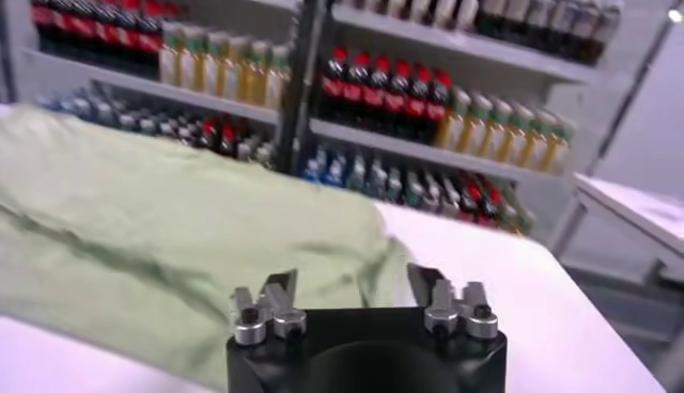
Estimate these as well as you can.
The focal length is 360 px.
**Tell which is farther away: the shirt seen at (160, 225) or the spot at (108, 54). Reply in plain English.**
The spot at (108, 54) sits farther back.

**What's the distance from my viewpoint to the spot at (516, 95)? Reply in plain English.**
143.9 cm, roughly.

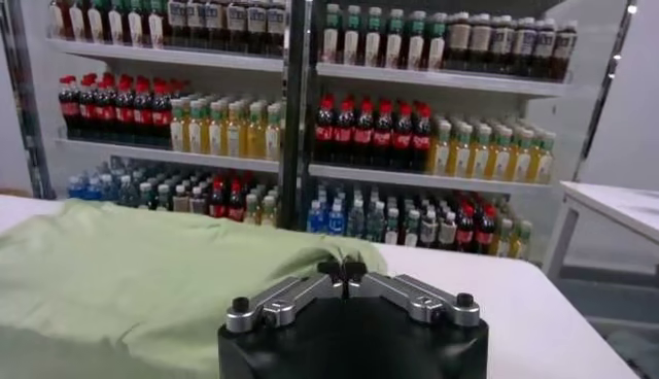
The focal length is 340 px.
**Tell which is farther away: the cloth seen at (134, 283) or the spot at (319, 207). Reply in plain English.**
The spot at (319, 207) sits farther back.

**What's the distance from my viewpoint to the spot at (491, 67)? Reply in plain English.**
117.4 cm, roughly.

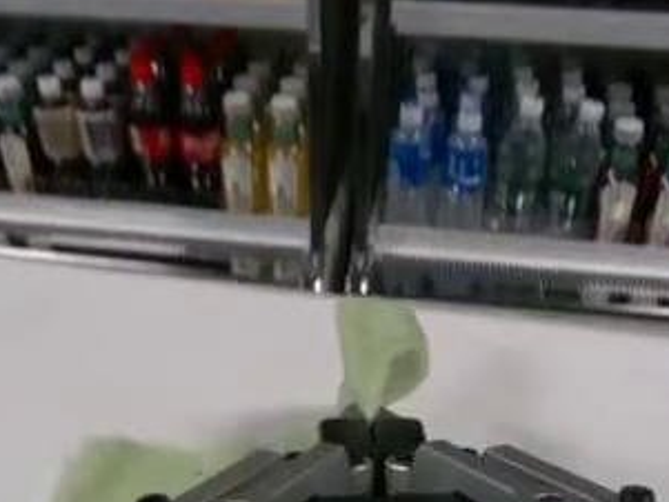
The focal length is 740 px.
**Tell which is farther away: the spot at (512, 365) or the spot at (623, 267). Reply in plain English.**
The spot at (623, 267) sits farther back.

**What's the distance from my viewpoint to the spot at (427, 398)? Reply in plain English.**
29.3 cm, roughly.

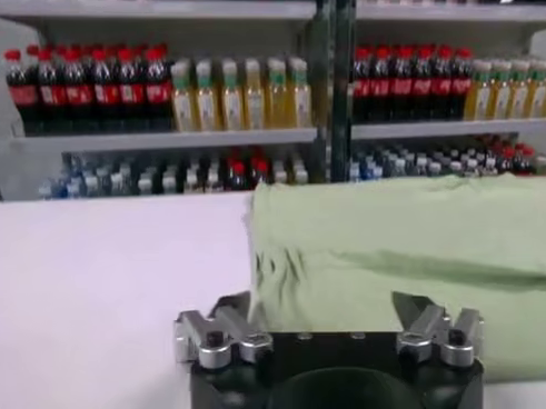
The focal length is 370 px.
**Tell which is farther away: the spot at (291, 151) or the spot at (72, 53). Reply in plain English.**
The spot at (291, 151) sits farther back.

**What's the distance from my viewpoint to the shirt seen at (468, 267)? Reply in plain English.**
30.7 cm, roughly.

